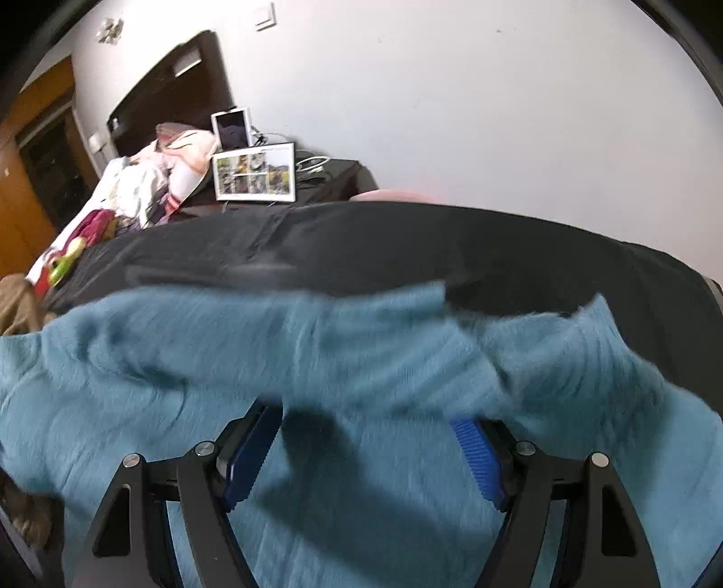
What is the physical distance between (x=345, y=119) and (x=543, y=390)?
2.644ft

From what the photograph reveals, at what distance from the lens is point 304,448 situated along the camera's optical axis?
10.9cm

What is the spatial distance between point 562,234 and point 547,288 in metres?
0.077

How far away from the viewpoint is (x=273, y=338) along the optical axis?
0.367 ft

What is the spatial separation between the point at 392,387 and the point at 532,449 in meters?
0.057

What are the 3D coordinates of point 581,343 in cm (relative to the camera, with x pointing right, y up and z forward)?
(9.2, -1.2, 9.3)

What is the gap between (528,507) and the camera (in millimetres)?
47

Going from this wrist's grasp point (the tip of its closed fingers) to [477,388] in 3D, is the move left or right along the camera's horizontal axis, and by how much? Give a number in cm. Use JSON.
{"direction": "right", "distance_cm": 3.8}

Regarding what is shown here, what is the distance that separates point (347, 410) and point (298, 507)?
0.049 meters

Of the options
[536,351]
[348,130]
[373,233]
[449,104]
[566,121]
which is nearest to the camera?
[536,351]

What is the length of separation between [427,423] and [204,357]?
0.350ft

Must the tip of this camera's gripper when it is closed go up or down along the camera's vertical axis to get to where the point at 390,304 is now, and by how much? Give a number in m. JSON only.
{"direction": "up", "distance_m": 0.041}

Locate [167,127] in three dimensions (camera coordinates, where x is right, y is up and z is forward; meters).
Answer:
(-0.927, 0.869, 0.798)

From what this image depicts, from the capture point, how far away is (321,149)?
2.460 ft

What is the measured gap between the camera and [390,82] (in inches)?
19.82

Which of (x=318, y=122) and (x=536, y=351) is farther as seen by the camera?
(x=318, y=122)

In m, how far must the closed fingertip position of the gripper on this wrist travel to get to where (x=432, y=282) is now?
0.079

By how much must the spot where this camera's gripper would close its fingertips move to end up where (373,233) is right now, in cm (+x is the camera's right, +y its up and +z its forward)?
(0.3, 9.9, 7.4)

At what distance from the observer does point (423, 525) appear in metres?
0.086

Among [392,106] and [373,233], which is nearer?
[373,233]

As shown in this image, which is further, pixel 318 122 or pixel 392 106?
pixel 318 122

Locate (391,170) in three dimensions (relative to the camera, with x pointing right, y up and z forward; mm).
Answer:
(65, 412, 709)

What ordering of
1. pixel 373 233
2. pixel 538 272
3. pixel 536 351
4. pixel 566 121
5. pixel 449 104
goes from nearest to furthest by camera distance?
1. pixel 536 351
2. pixel 538 272
3. pixel 373 233
4. pixel 566 121
5. pixel 449 104

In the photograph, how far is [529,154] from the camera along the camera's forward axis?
483 mm

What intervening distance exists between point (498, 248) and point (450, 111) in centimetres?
54.7

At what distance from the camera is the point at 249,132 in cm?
58.6

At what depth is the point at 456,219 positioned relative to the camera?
0.677ft
